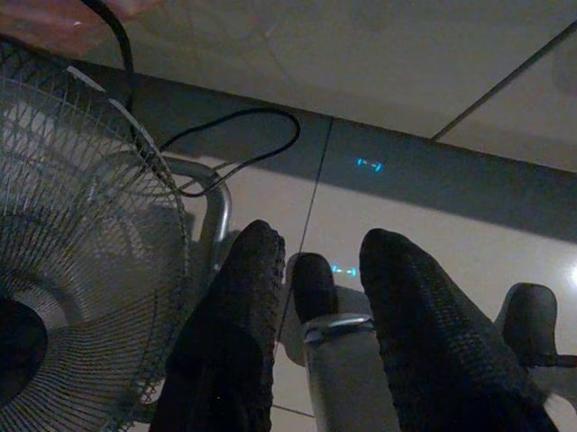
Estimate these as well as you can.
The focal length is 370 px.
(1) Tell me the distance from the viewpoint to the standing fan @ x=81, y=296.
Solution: 338mm
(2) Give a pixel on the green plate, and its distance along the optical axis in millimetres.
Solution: Not in view
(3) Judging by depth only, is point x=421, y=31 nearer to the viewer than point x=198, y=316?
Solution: No
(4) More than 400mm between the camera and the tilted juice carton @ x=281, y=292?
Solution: No tilted juice carton in this image
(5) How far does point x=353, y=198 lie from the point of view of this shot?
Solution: 594mm
